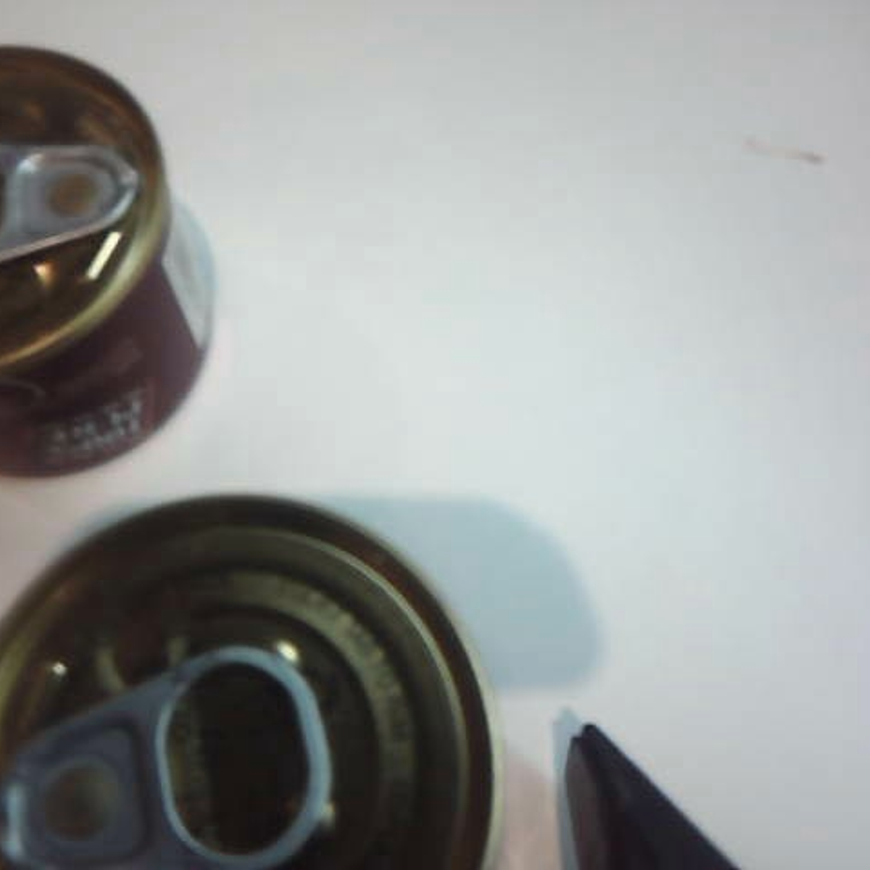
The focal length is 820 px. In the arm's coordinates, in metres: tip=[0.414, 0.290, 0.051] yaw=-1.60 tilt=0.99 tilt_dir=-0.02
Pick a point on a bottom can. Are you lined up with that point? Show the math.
Bottom can: at (229, 687)
Going straight down, the gripper lands at: (268, 753)
Gap right in the picture ≈ -0.003 m
Gap up in the picture ≈ 0.005 m
Picture right, in the arm's axes = (cos(yaw), sin(yaw)) = (cos(-1.60), sin(-1.60)) = (-0.029, -1.000)
Picture up, in the arm's axes = (-sin(yaw), cos(yaw)) = (1.000, -0.029)
Move = gap right × picture right + gap up × picture up = -0.003 × (-0.029, -1.000) + 0.005 × (1.000, -0.029) = (0.005, 0.003) m
New position = tip + move = (0.414, 0.290) + (0.005, 0.003) = (0.419, 0.293) m
Distance to move = √(0.005² + 0.003²) = 0.006 m
Lined up (within 0.02 m)? 0.006 < 0.02, so yes
